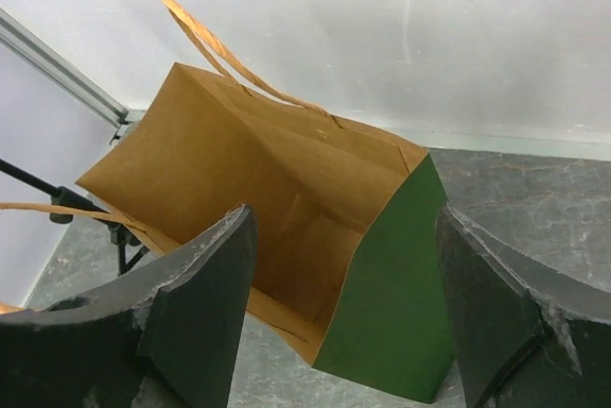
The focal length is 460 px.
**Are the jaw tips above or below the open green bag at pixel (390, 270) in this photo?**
above

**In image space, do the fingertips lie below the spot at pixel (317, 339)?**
no

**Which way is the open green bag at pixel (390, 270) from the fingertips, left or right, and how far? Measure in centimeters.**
2.3cm right

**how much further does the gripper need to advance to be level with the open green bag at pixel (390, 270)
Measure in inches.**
1.2in

